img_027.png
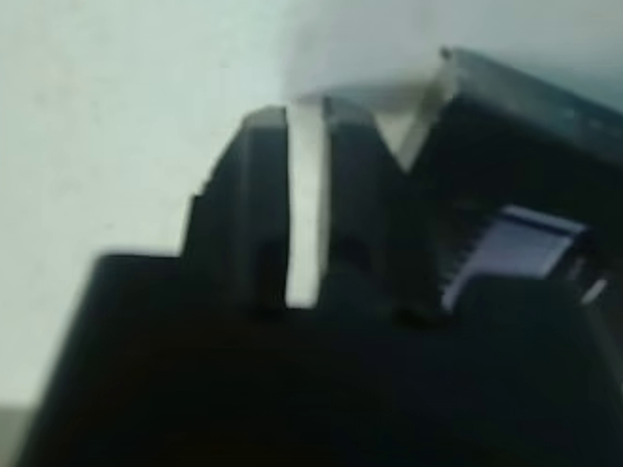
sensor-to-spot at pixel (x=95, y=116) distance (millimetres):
136
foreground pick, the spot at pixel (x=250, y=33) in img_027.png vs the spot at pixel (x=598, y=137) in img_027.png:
spot at pixel (x=598, y=137) in img_027.png
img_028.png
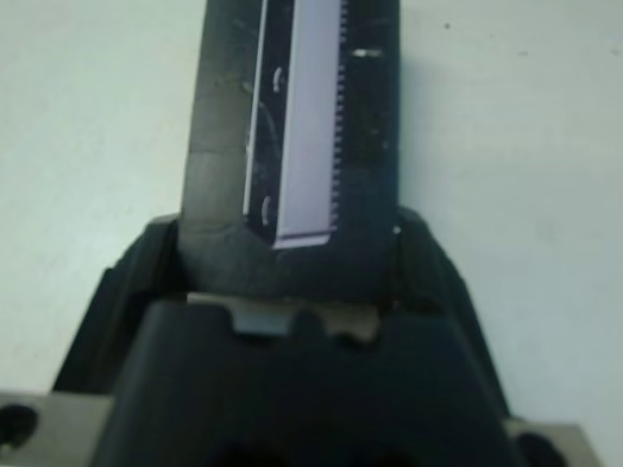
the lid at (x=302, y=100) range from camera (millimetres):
99
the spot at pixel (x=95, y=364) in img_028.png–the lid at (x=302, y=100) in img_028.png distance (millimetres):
81
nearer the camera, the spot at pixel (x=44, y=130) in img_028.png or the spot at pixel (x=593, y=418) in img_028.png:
spot at pixel (x=593, y=418) in img_028.png
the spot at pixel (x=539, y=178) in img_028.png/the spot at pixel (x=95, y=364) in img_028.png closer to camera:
spot at pixel (x=95, y=364) in img_028.png
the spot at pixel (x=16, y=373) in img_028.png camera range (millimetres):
99
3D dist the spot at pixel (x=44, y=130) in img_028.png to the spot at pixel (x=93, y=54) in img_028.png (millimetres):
44
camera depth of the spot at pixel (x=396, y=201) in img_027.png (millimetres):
79
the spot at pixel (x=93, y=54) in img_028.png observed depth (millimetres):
154
